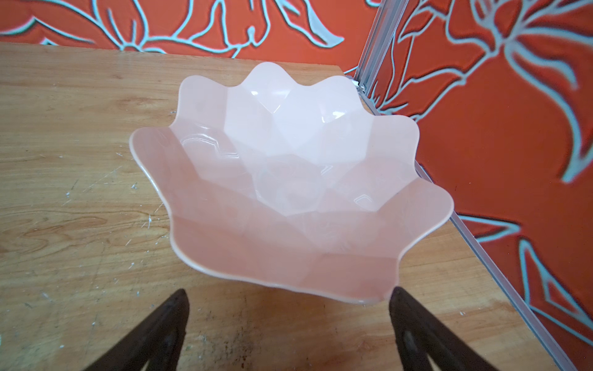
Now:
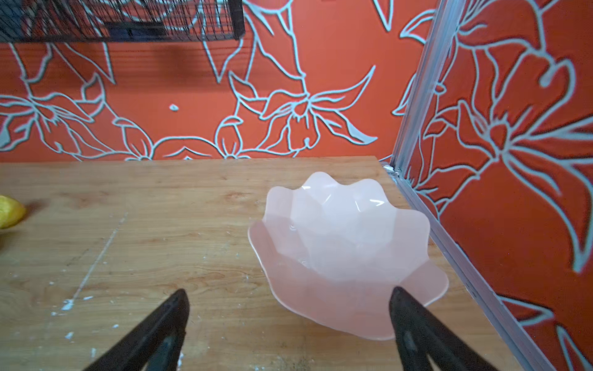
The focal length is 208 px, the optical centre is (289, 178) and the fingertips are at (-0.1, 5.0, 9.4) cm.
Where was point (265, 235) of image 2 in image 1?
[174, 152]
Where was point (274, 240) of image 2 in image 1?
[193, 160]
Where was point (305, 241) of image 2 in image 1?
[248, 163]
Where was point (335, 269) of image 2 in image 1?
[289, 198]
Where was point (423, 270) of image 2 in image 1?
[414, 191]
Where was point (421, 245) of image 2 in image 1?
[408, 159]
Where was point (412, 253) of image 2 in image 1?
[395, 170]
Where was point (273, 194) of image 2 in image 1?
[191, 88]
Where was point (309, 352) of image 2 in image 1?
[252, 320]
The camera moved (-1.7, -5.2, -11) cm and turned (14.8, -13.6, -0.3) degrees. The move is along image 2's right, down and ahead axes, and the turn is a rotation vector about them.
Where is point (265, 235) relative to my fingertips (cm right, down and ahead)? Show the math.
In image 1: (174, 152)
Lens distortion: small
With the camera's turn undone = (174, 152) rotated by (-14.8, 13.6, 0.3) degrees = (232, 206)
Shift in x = 232 − 265 = -33 px
Pixels from centre = 232 − 289 = -57 px
Depth = (focal length × move right − pixels from centre × move ahead) / shift = (208 × (-1.7) − (-57) × (-11)) / (-33) = (-353.6 − 627) / (-33) = -980.6 / (-33) = 29.7 cm
Right of the camera ≈ -3.4 cm
Down from the camera ≈ 7.6 cm
From the fingertips = (right, down, depth) − fingertips = (-3.4, 7.6, 29.7) − (-0.1, 5.0, 9.4) = (-3.3, 2.6, 20.3) cm
Between the fingers? no
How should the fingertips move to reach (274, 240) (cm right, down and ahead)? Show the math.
In image 1: (193, 160)
Lens distortion: small, but non-square pixels can throw off triangulation
Depth by eye ≈ 33.1 cm
Right of the camera ≈ -2.4 cm
Down from the camera ≈ 9.2 cm
From the fingertips = (right, down, depth) − fingertips = (-2.4, 9.2, 33.1) − (-0.1, 5.0, 9.4) = (-2.3, 4.2, 23.7) cm
Between the fingers? no
